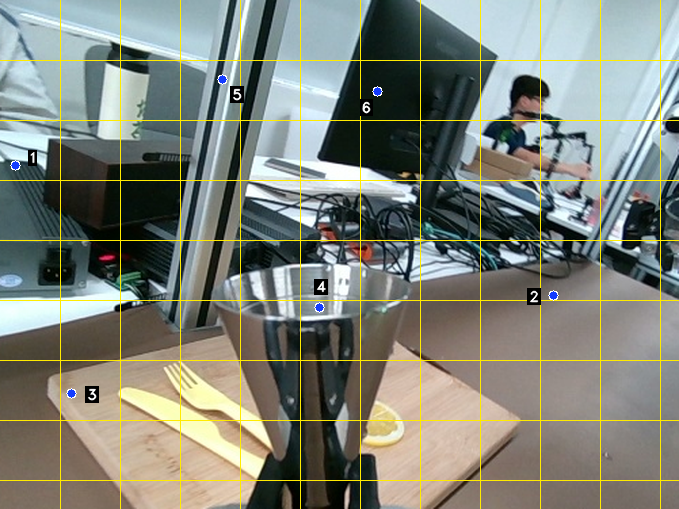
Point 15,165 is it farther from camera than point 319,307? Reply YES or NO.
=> YES
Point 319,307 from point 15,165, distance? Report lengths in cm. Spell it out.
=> sixty-five centimetres
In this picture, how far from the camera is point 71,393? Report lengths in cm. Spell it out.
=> thirty-six centimetres
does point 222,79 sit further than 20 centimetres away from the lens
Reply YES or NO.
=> YES
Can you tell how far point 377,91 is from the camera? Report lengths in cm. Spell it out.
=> one hundred one centimetres
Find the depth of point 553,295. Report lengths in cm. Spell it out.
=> one hundred one centimetres
